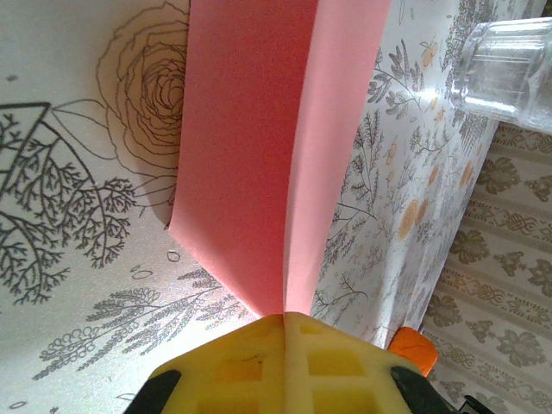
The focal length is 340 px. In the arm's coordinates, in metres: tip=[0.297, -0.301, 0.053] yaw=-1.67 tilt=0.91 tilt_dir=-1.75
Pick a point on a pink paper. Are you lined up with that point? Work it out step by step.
Pink paper: at (279, 71)
Where the gripper would land, going straight down: (200, 278)
Error right in the image ≈ 0.008 m
Error up in the image ≈ 0.066 m
Image right, in the arm's axes = (cos(yaw), sin(yaw)) = (cos(-1.67), sin(-1.67)) = (-0.099, -0.995)
Image up, in the arm's axes = (-sin(yaw), cos(yaw)) = (0.995, -0.099)
Move = error right × image right + error up × image up = 0.008 × (-0.099, -0.995) + 0.066 × (0.995, -0.099) = (0.065, -0.014) m
Target = tip + move = (0.297, -0.301) + (0.065, -0.014) = (0.362, -0.315) m
Length of the move = √(0.065² + (-0.014)²) = 0.066 m
Lined up (within 0.02 m)? 0.066 ≥ 0.02, so no
